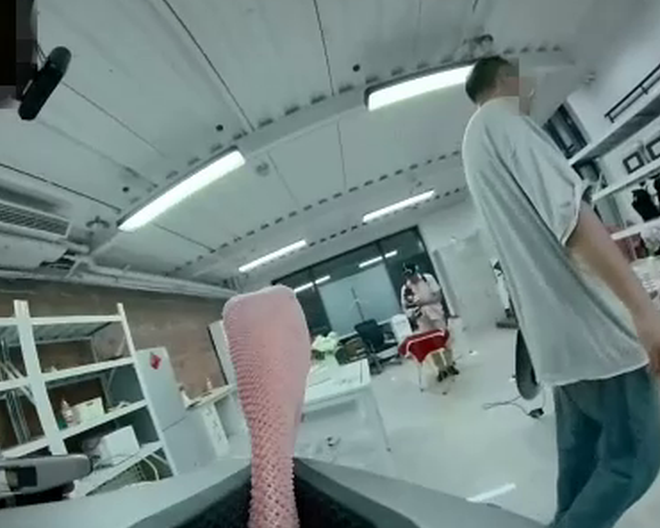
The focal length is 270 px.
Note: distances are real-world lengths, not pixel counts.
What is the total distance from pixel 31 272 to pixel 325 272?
14.743 ft

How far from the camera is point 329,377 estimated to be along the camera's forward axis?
5.637 ft

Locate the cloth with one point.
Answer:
(264, 395)

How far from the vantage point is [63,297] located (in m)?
2.003

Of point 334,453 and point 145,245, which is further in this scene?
point 145,245

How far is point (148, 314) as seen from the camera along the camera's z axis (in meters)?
3.242

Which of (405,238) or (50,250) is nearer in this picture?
(50,250)

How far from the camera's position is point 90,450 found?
4.143ft

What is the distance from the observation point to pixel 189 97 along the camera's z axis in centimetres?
161.7

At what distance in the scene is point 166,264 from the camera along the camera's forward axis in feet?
12.396

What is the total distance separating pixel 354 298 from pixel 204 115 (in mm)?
3959

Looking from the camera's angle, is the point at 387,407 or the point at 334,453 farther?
the point at 387,407

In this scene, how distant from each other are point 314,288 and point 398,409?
2.923 metres

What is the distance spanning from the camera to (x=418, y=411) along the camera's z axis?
2.479 metres

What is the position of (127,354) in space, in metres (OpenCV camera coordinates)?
(-1.911, 0.794, 1.996)

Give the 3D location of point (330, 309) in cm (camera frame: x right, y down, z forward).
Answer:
(2.7, 85.5, 508.3)

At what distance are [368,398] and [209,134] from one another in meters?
2.256

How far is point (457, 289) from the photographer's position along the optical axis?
4.931 metres
